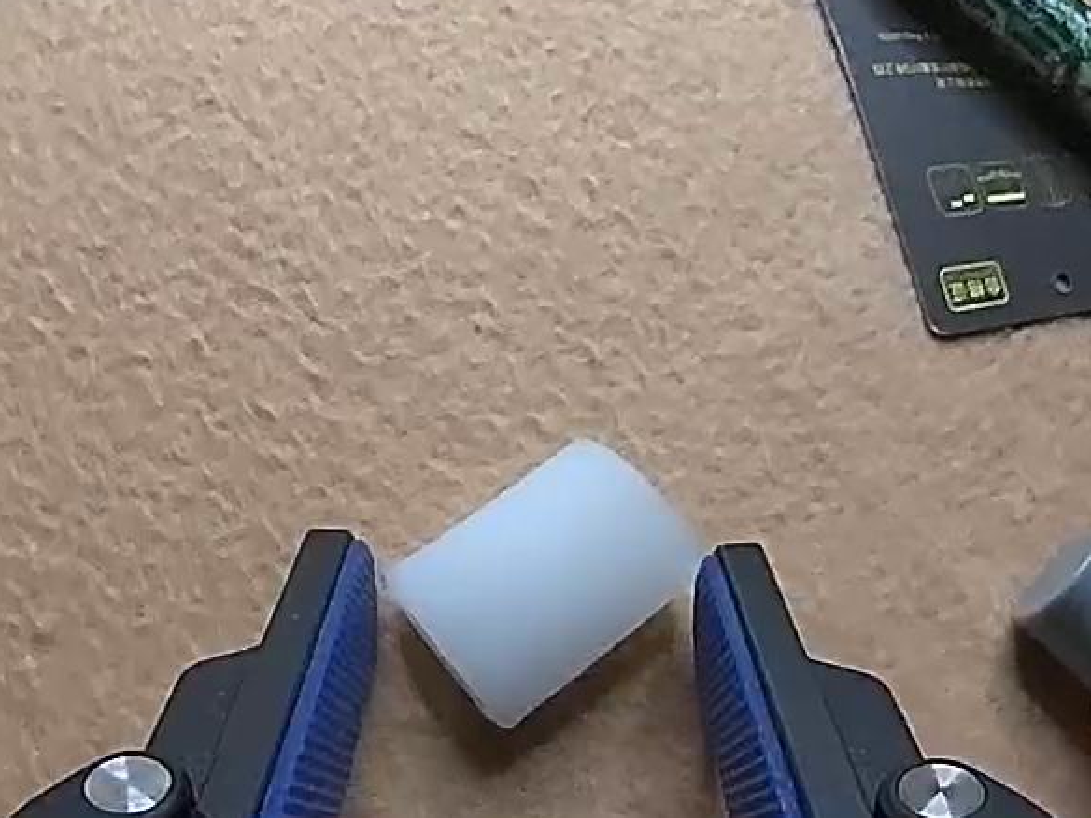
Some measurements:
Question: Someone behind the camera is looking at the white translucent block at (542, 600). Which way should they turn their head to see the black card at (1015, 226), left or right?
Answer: Right.

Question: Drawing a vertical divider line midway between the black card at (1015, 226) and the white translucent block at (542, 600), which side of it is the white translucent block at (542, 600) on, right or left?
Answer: Left.

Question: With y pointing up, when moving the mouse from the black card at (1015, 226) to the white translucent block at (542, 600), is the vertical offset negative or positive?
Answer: Negative.

